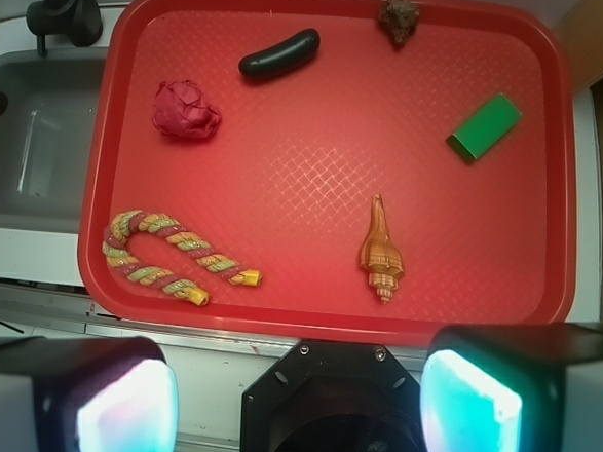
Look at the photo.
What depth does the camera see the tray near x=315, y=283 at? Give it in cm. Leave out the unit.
27.8
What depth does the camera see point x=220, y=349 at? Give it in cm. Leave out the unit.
27.1
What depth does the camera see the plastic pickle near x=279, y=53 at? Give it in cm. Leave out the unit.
28.1
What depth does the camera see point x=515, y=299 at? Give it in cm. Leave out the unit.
27.7
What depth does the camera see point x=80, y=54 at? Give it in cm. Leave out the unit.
30.8
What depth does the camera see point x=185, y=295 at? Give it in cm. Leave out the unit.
26.4
